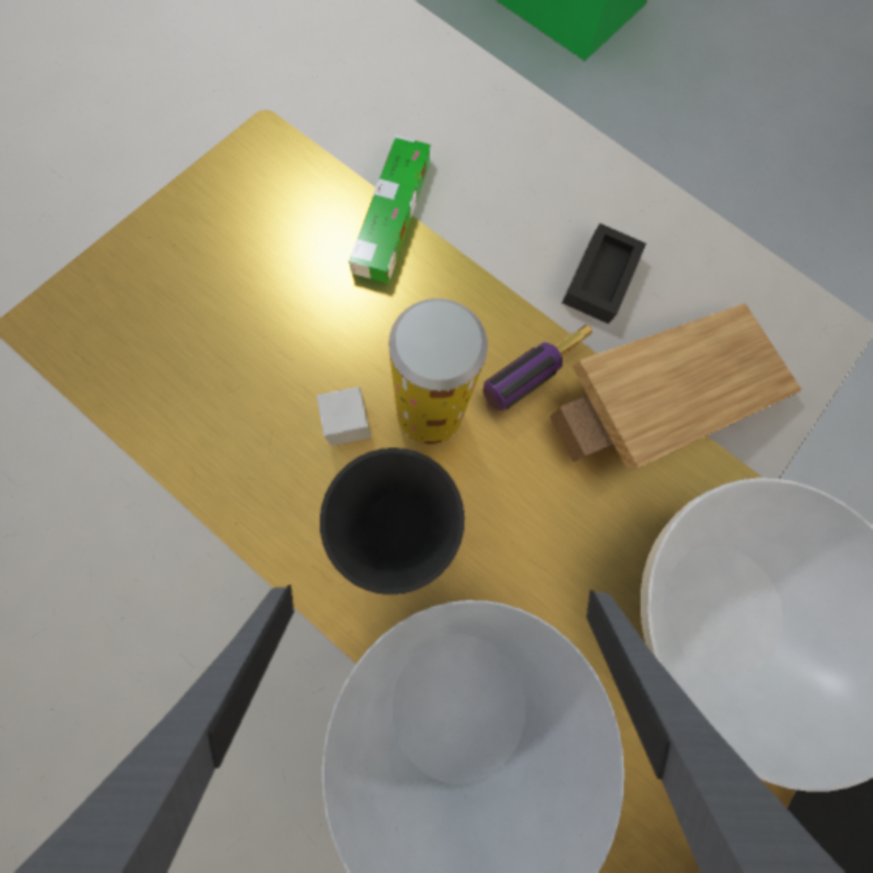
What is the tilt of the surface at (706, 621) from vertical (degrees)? 90 deg
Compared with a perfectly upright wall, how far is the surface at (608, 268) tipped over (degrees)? 90 deg
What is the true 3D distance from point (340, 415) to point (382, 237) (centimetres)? 16.6 cm
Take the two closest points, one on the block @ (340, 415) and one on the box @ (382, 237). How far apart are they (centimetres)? 10.8 cm
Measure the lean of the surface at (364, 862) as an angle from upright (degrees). 18 deg
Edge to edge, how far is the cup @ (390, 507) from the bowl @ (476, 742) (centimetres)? 1.4 cm
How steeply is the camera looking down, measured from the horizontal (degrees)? 76 deg
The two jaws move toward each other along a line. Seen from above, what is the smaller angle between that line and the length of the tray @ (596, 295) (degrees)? 65 deg
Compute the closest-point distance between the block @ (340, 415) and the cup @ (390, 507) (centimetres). 4.0 cm
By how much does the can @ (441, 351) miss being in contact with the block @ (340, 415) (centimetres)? 2.3 cm
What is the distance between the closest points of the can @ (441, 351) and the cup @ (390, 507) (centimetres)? 2.6 cm
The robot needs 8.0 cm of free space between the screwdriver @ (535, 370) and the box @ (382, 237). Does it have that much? Yes
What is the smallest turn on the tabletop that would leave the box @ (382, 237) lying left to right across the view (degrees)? 74 deg
